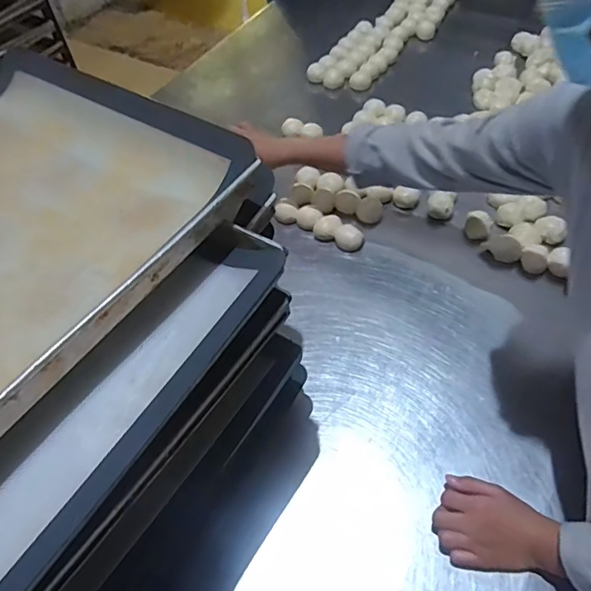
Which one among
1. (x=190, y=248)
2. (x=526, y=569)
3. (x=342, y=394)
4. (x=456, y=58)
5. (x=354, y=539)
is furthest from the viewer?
(x=456, y=58)

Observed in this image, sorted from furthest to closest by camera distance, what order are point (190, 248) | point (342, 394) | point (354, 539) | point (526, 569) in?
point (354, 539) > point (342, 394) > point (526, 569) > point (190, 248)

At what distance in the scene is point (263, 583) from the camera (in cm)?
86.9

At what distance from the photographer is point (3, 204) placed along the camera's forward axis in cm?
47.5

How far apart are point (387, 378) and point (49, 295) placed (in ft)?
1.418

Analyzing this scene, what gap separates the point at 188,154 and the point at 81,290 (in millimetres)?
171

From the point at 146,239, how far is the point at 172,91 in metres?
0.800

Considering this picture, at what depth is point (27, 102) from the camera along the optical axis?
548mm

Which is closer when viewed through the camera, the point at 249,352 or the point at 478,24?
the point at 249,352

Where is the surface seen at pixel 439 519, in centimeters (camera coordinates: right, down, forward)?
(15.7, 24.4, 55.2)

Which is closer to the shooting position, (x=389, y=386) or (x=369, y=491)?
(x=389, y=386)

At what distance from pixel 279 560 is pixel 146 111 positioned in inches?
29.66

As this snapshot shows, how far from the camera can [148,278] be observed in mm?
400

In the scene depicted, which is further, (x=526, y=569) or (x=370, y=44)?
(x=370, y=44)

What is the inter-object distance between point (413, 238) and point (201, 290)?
491 mm

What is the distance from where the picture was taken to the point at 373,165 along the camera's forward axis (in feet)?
2.287

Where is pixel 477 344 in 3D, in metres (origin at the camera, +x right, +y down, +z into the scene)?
(0.247, 0.067, 0.687)

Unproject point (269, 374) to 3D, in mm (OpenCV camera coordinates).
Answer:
(-25, 77, 495)

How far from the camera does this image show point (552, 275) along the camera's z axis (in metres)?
0.754

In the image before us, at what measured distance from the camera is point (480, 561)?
0.521 m

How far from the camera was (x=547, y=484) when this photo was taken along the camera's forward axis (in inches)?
22.88

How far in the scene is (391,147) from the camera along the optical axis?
685mm

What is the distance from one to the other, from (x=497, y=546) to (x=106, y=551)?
1.243ft
